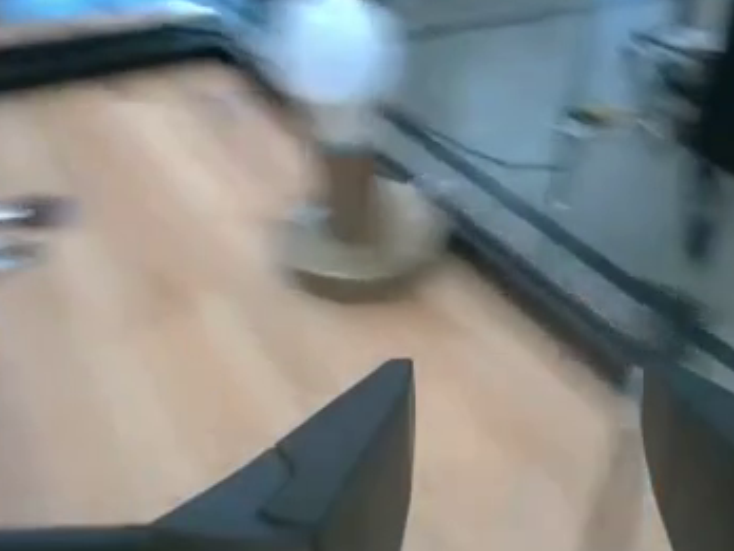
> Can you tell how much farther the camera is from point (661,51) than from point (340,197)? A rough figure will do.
226cm
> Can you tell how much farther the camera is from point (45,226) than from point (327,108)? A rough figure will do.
10cm
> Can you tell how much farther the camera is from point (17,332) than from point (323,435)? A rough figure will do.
30cm
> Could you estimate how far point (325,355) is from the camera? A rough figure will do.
36cm
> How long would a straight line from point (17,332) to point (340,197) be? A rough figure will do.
18cm
